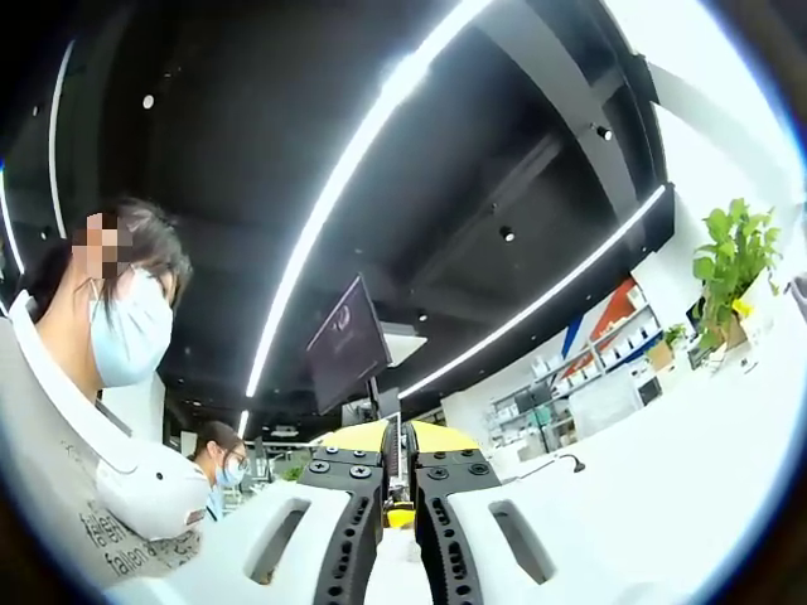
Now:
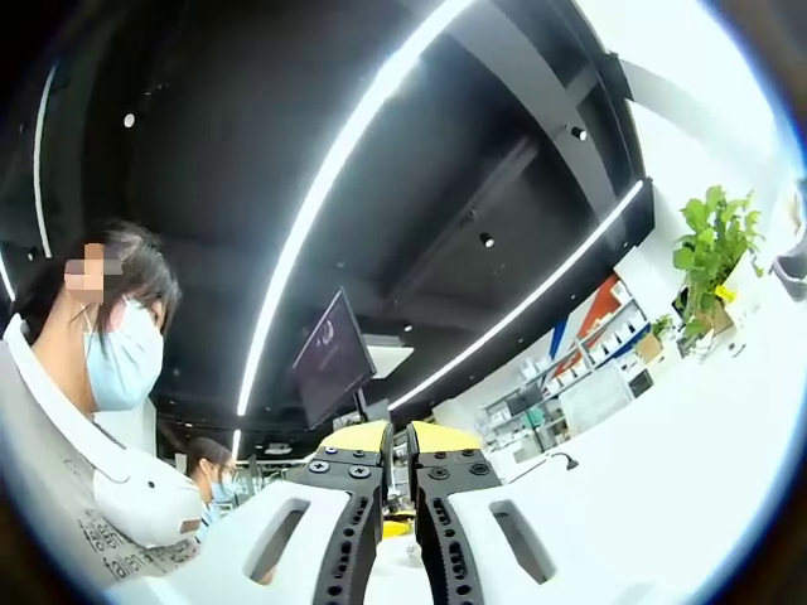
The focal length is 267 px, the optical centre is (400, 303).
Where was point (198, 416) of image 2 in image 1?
[207, 396]
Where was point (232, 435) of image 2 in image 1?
[240, 415]
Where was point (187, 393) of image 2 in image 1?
[196, 373]
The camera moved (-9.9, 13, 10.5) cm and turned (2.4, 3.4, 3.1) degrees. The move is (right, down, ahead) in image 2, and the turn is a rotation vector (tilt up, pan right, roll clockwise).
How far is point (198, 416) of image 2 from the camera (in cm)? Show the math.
Same point in image 1: (207, 396)
Lens distortion: too large to triangulate
Depth ≈ 442.5 cm
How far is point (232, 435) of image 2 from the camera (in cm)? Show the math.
Same point in image 1: (240, 415)
Lens distortion: too large to triangulate
Depth ≈ 481.2 cm
